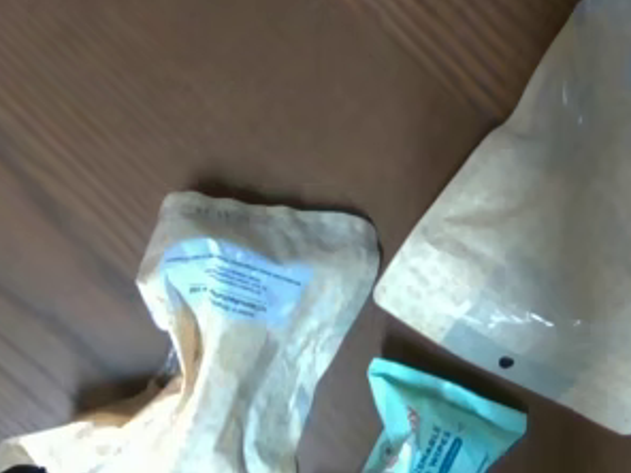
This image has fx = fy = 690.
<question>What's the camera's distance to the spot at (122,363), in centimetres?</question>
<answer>Approximately 36.7 centimeters.</answer>
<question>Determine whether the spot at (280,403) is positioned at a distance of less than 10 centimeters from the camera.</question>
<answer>no</answer>
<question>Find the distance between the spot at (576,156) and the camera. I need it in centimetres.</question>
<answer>About 34.7 centimeters from the camera.</answer>
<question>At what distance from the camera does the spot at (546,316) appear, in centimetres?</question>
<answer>The spot at (546,316) sits about 33.6 centimeters away.</answer>
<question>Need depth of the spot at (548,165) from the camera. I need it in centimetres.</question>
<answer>That's 35.0 centimeters.</answer>
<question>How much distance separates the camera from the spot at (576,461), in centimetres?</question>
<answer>About 36.4 centimeters.</answer>
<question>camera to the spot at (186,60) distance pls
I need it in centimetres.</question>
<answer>I'd say 38.1 centimeters.</answer>
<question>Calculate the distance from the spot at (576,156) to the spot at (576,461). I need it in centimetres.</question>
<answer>Roughly 16.0 centimeters.</answer>
